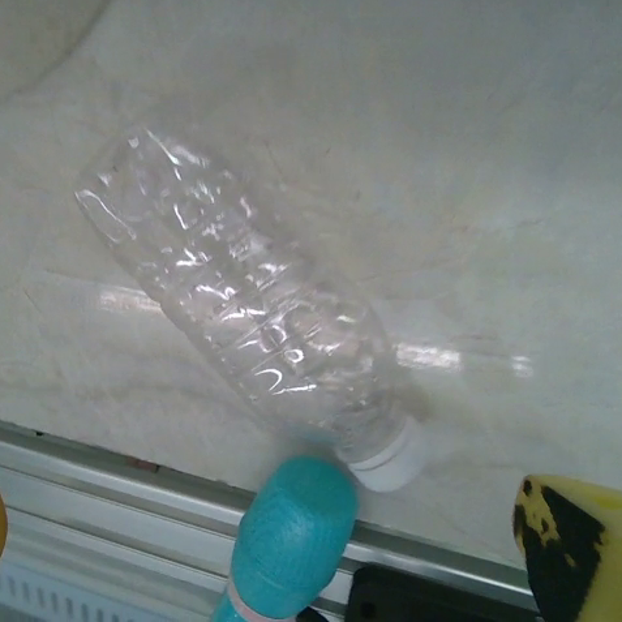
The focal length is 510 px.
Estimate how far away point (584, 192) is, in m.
0.165
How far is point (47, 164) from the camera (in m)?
0.222
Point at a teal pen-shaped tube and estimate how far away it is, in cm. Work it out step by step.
Position in the image: (295, 532)
Endpoints: (238, 531), (339, 561)
Size in the image = sqrt((339 - 238)**2 + (561 - 531)**2) = 105 px
Physical size ~ 4.3 cm
Distance = focal length * physical size / size in the image = 510 * 4.3 / 105 = 20.9 cm
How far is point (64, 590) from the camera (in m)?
0.311
